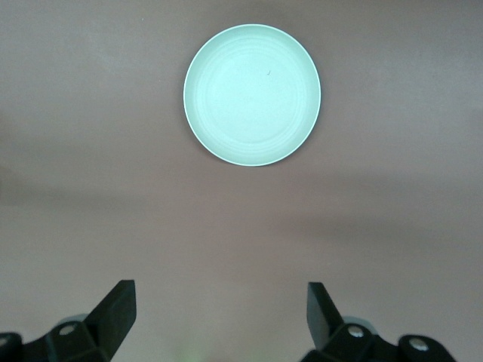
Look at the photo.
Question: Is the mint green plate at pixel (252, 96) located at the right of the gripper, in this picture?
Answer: yes

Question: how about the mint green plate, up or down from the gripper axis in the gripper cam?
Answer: up

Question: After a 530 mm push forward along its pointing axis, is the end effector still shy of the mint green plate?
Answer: no

